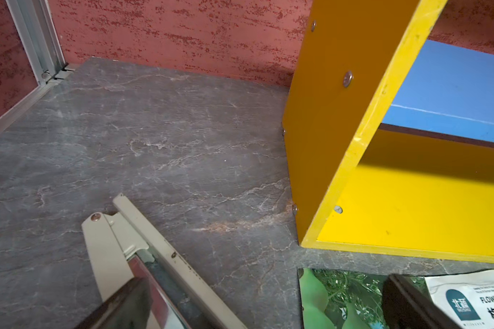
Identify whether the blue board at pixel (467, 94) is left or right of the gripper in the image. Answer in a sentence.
For alignment with the blue board at pixel (467, 94), the direction of travel is right.
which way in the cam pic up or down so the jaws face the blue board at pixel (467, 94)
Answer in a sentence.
Per the wrist feed, pointing the jaws at the blue board at pixel (467, 94) needs a move up.
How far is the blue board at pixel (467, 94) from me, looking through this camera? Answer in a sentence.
The distance from the camera to the blue board at pixel (467, 94) is 174 mm.
